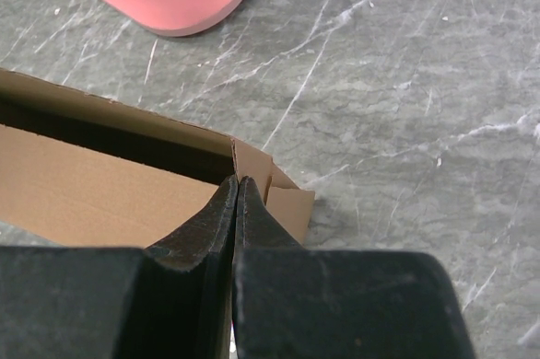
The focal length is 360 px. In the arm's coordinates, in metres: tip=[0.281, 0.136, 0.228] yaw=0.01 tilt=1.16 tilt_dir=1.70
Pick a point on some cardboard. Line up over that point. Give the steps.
Cardboard: at (80, 168)
Where the gripper would land: (306, 216)
Offset right in the picture ≈ -0.109 m
Offset up in the picture ≈ 0.018 m
Picture right, in the arm's axes = (cos(yaw), sin(yaw)) = (cos(0.01), sin(0.01)) = (1.000, 0.010)
Picture up, in the arm's axes = (-sin(yaw), cos(yaw)) = (-0.010, 1.000)
Move = offset right · picture right + offset up · picture up = -0.109 · (1.000, 0.010) + 0.018 · (-0.010, 1.000) = (-0.109, 0.017) m
Goal = tip + move = (0.281, 0.136) + (-0.109, 0.017) = (0.172, 0.153) m
Length of the move = √((-0.109)² + 0.017²) = 0.110 m
Already lined up (within 0.02 m)? 0.110 ≥ 0.02, so no
